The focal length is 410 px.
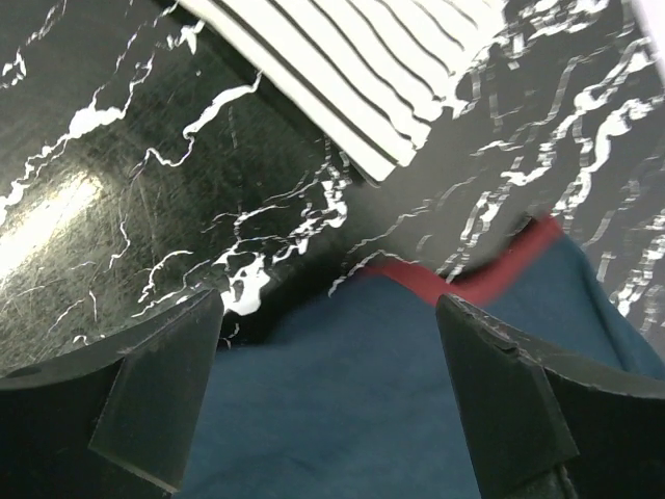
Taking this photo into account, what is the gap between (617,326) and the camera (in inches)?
14.35

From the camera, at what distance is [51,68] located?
20.2 centimetres

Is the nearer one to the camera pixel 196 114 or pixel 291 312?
pixel 196 114

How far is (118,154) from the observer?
8.60 inches

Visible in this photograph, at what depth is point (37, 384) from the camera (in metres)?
0.062

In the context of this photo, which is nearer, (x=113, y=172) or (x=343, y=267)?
(x=113, y=172)

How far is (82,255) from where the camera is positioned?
217 mm

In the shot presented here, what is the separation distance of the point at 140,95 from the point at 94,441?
0.654ft

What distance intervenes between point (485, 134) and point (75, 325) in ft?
0.997

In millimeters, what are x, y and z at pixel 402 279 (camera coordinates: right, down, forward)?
(48, 18, 287)

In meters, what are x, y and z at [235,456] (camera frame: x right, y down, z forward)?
(-0.058, 0.120, 0.237)

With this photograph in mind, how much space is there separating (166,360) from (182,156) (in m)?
0.159

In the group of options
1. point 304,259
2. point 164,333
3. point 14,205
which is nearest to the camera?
point 164,333

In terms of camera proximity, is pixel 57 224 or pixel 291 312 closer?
pixel 57 224

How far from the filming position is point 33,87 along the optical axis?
20.1 centimetres

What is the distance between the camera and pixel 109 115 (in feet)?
0.703

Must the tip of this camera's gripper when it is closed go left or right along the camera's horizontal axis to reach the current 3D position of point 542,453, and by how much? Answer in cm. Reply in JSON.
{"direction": "right", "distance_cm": 4.2}

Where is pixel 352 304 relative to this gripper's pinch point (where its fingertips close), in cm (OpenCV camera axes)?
(1.4, 1.5, 12.2)

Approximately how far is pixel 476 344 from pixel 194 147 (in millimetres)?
191

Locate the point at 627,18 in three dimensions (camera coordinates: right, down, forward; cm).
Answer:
(25.9, -20.8, 35.5)

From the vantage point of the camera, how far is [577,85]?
342 millimetres

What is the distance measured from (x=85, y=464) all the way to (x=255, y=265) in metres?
0.185

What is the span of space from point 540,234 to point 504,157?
0.076m

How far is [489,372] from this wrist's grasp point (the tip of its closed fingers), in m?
0.063

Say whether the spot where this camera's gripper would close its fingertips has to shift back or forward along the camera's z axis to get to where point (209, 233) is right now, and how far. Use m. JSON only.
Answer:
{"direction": "forward", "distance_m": 0.092}

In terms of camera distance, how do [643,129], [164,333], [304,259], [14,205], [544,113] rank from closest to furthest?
[164,333] → [14,205] → [304,259] → [544,113] → [643,129]

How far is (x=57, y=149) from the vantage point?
0.207 meters
